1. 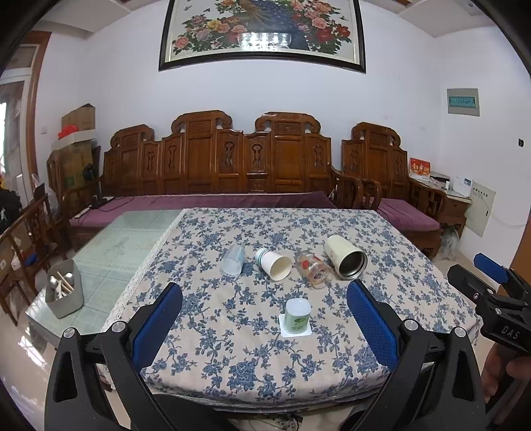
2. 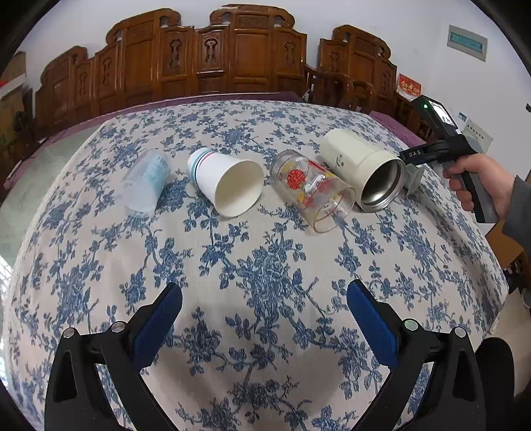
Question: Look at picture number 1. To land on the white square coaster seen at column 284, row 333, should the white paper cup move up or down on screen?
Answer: down

